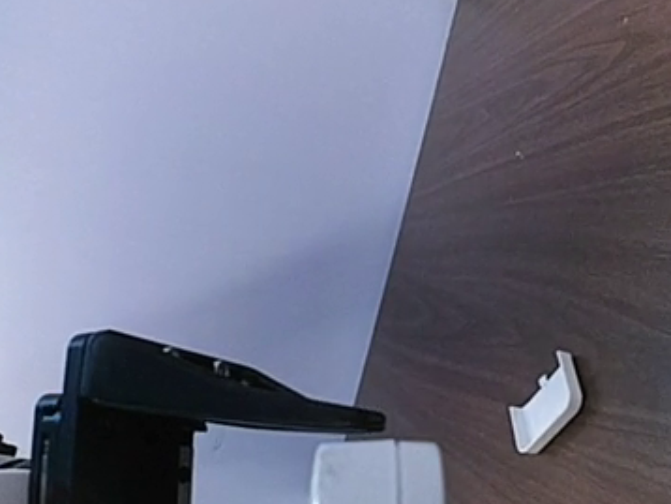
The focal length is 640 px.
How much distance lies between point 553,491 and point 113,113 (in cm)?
65.3

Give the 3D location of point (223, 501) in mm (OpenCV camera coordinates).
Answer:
(-147, 321, 772)

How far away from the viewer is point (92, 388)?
158 mm

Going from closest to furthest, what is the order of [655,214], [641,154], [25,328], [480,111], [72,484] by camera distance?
1. [72,484]
2. [655,214]
3. [641,154]
4. [480,111]
5. [25,328]

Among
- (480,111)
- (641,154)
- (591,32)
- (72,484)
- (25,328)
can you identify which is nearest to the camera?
(72,484)

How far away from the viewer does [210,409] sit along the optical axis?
0.491 ft

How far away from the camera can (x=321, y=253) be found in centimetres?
78.0

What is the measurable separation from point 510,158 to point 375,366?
0.301m

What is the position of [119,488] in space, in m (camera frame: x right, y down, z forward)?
(-0.062, 0.066, 0.166)

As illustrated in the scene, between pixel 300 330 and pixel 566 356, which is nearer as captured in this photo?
pixel 566 356

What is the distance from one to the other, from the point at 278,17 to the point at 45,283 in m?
0.441

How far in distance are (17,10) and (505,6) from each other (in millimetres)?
597

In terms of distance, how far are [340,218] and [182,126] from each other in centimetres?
22.5

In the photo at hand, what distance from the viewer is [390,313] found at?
68.6 cm

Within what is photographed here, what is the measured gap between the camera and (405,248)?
2.307 feet

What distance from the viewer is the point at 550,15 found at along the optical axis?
1.576ft

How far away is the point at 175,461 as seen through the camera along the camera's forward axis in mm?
188

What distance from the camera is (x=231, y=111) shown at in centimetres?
76.7

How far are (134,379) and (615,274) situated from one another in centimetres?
25.8

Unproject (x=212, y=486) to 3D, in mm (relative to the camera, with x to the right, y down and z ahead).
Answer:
(-160, 298, 768)

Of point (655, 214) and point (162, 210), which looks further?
point (162, 210)

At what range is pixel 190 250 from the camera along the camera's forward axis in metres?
0.753

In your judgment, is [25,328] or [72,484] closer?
[72,484]
